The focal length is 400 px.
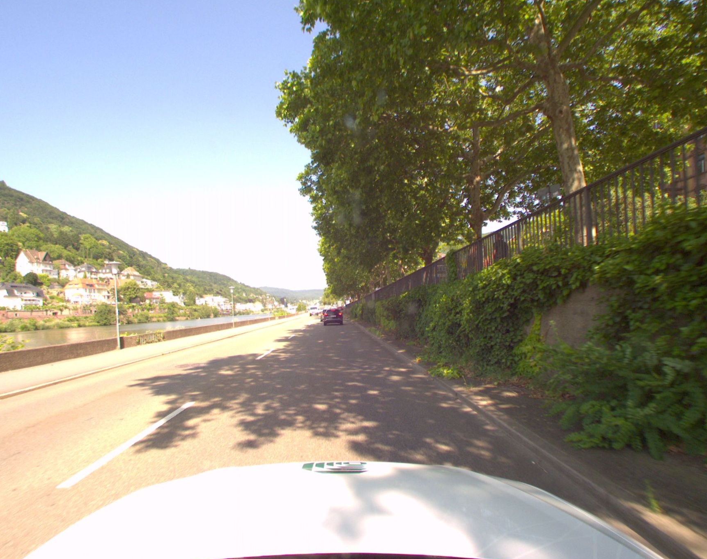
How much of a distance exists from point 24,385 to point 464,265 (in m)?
11.2

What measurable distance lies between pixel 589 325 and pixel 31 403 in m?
9.39

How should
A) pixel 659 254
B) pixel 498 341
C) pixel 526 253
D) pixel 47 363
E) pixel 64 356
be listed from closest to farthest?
pixel 659 254
pixel 526 253
pixel 498 341
pixel 47 363
pixel 64 356

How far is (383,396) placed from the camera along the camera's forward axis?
22.2ft

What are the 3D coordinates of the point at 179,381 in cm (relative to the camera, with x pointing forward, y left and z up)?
(859, 395, -227)

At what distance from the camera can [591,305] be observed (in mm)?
4642

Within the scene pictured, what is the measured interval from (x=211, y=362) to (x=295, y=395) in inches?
243

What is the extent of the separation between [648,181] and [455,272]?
6.97 meters

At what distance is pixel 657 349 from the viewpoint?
12.6ft

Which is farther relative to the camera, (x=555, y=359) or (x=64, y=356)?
(x=64, y=356)

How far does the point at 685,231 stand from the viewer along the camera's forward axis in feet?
11.7

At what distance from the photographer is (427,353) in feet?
38.2

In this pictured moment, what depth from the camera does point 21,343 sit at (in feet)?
44.3

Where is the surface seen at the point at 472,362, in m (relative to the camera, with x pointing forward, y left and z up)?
(8.09, -2.37, -1.68)

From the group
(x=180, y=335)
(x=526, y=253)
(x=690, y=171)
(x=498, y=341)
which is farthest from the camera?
(x=180, y=335)

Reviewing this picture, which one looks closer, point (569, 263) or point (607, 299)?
point (607, 299)

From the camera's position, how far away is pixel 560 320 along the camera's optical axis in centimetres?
600

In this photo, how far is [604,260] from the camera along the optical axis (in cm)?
461

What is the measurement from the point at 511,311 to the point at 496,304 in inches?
15.0

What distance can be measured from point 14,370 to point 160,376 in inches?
232

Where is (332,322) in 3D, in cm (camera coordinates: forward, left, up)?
(3599, 201, -392)

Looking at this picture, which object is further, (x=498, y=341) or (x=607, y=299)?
(x=498, y=341)

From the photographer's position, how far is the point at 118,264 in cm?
1772
